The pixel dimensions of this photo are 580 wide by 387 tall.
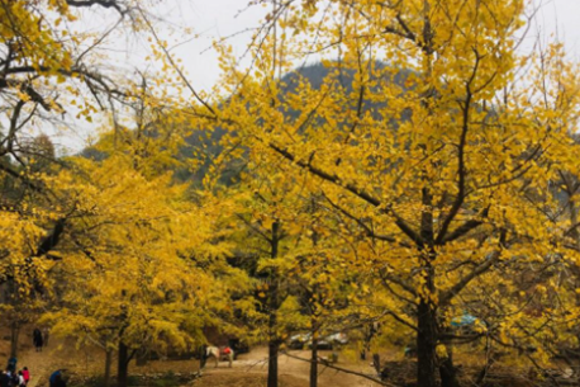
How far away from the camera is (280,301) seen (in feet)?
55.1

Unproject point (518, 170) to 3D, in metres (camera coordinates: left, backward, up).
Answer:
(-2.07, -5.11, 0.20)

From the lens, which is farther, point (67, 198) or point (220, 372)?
point (220, 372)

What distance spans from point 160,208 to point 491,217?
552 centimetres

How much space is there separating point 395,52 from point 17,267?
5902mm

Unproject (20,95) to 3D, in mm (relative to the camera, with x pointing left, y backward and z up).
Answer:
(2711, -5520, 982)

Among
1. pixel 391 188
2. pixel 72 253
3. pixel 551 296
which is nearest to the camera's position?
pixel 391 188

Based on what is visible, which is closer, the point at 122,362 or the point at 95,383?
the point at 122,362

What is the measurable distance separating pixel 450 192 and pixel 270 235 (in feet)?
39.6

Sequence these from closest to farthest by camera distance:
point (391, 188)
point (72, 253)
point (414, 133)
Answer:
point (414, 133)
point (391, 188)
point (72, 253)

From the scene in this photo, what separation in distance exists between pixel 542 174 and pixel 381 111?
5.10ft

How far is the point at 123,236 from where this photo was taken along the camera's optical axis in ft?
38.4

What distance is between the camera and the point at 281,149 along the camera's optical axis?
513cm

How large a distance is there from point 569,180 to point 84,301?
989 cm

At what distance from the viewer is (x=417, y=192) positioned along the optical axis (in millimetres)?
6350

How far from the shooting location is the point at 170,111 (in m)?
5.79

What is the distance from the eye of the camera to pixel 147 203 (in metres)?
9.04

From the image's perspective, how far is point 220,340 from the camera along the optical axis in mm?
30416

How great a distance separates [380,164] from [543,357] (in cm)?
247

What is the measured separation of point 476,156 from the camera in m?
4.72

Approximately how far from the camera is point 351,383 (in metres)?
21.5

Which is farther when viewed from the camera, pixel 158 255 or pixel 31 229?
pixel 158 255

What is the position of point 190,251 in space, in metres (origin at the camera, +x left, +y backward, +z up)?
(2.63, -14.53, -1.54)
